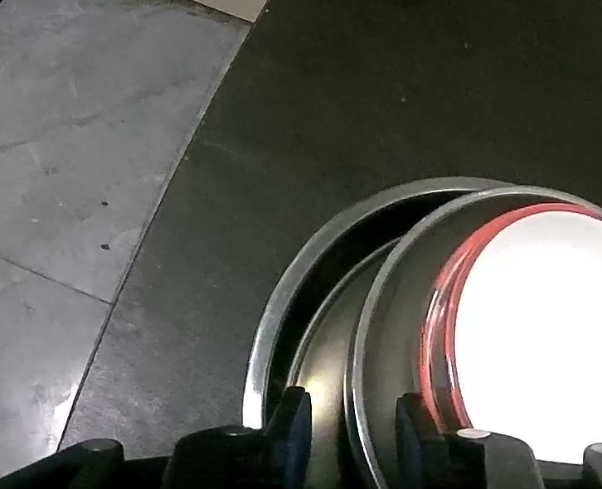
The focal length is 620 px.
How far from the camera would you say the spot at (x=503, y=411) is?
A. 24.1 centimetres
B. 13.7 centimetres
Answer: B
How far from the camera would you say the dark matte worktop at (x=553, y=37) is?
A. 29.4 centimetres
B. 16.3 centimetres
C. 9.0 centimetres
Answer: A
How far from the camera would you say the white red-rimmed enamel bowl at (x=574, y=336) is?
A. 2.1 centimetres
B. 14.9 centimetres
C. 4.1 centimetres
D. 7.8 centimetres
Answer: B
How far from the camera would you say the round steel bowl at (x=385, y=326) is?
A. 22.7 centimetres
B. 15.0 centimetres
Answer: B
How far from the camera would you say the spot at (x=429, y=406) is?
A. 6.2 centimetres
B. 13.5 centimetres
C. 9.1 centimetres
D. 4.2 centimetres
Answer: B
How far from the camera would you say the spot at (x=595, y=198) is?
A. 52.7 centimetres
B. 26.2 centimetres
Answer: B
